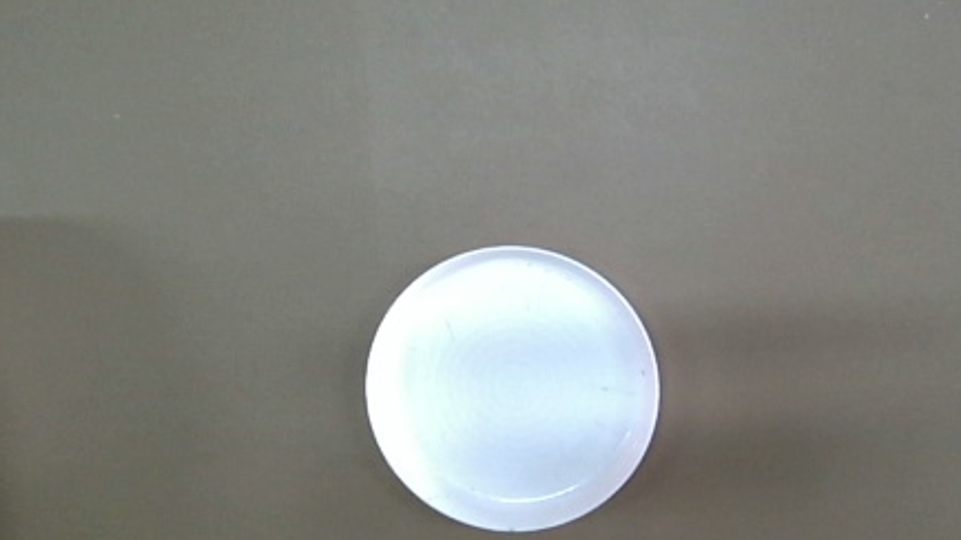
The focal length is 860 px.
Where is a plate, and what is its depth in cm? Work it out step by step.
Location: (512, 368)
Opposite edges: (366, 388), (658, 388)
Span in pixels = 658 − 366 = 292 px
Physical span ≈ 18.6 cm
Depth = focal length × physical span ÷ span in pixels = 860 × 18.6 ÷ 292 = 54.8 cm
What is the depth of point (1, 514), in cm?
57.3
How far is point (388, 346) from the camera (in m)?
0.543
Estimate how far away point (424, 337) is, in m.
0.550
